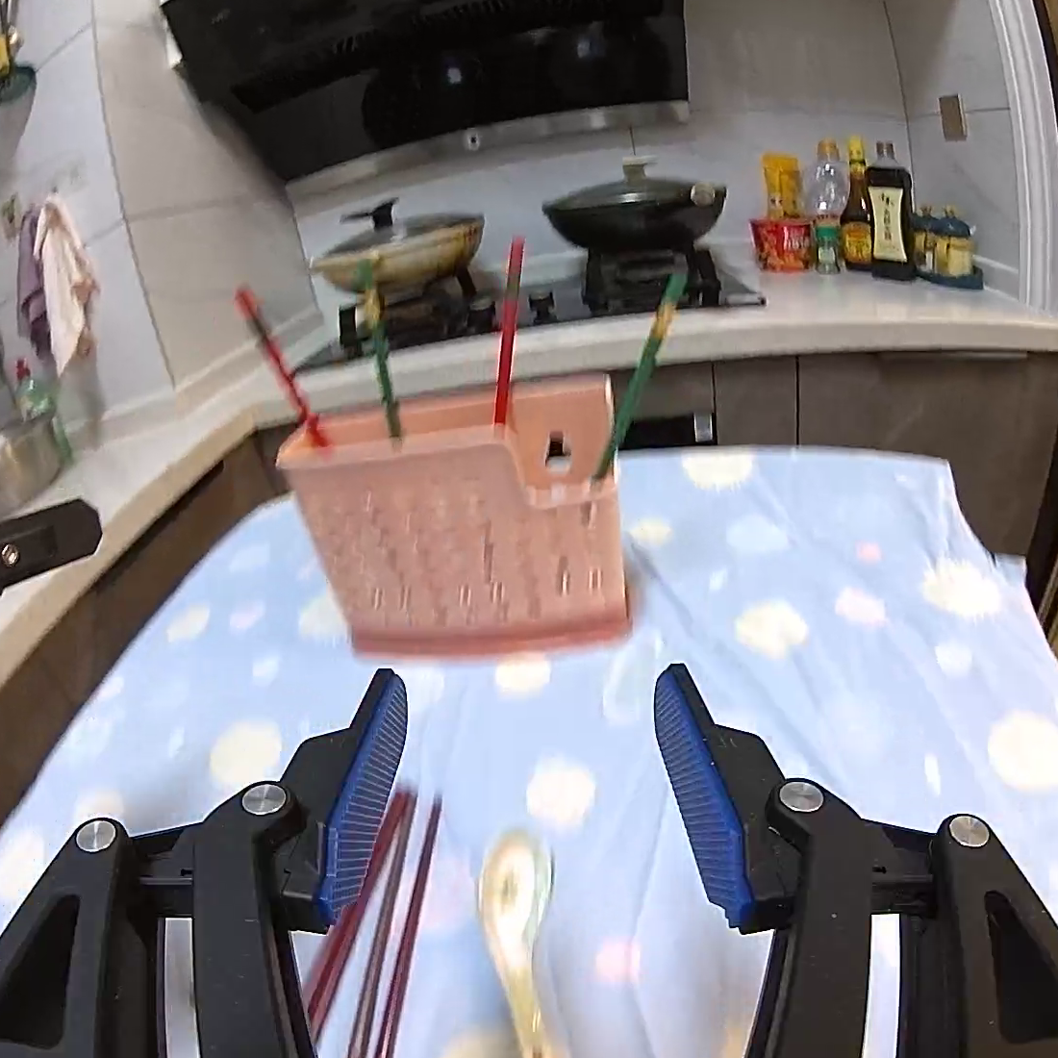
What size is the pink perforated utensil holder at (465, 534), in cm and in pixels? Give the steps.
Actual size ≈ 17.7 cm
Edges: (314, 545), (618, 505)
Size in the image = √((618 - 314)² + (545 - 505)²) = 307 px
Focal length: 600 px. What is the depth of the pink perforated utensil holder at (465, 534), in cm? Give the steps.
Distance = focal length × actual size / size in the image = 600 × 17.7 / 307 = 34.6 cm
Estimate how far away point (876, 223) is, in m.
0.839
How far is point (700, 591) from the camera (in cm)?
38.2
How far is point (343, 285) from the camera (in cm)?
94.0
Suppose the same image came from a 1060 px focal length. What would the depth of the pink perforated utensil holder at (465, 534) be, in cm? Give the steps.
Distance = focal length × actual size / size in the image = 1060 × 17.7 / 307 = 61.1 cm
